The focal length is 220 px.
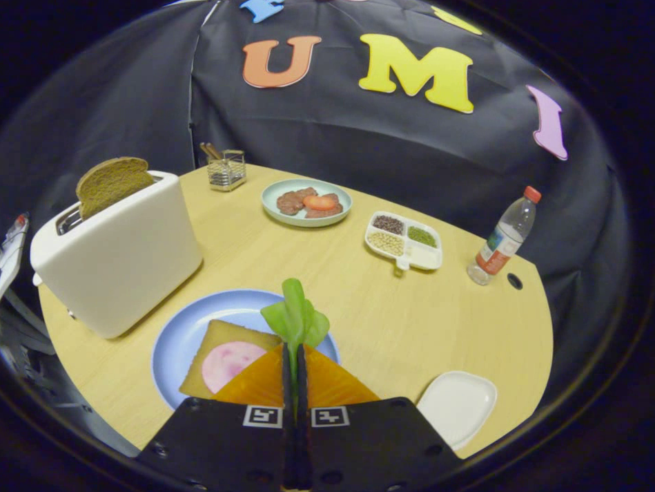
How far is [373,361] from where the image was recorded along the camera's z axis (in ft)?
0.744

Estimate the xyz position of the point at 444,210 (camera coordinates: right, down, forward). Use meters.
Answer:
(0.383, -0.133, 0.644)

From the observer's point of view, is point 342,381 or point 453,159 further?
point 453,159

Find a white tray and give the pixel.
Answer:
(458, 405)

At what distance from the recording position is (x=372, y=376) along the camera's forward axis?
21.0 cm

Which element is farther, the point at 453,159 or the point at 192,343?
the point at 453,159

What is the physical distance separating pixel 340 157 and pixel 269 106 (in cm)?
34.2

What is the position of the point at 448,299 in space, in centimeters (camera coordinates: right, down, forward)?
(20.4, 9.9, 32.0)

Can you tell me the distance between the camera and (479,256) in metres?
0.351

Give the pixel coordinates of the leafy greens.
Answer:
(297, 319)

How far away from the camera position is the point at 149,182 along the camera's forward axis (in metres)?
0.181

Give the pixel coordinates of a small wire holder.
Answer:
(227, 170)

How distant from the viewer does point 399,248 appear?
0.394 meters

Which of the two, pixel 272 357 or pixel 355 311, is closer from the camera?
pixel 272 357

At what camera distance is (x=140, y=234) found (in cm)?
17.3

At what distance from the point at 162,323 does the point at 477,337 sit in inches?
17.95

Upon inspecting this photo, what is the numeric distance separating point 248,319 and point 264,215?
0.280m

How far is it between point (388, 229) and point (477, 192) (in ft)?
1.303

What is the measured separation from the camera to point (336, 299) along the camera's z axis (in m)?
0.305

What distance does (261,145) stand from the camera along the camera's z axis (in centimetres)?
72.2

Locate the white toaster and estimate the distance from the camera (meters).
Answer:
[121,256], 0.154 meters

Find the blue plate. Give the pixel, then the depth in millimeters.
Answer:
[186,329], 200 millimeters

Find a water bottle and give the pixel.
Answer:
(506, 236)
